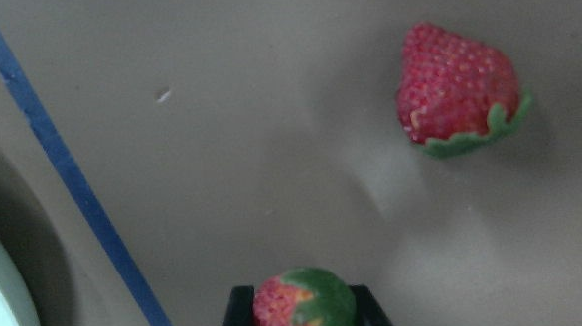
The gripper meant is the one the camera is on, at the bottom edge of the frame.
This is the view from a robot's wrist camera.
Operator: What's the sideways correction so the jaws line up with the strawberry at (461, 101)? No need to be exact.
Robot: right: 3 cm
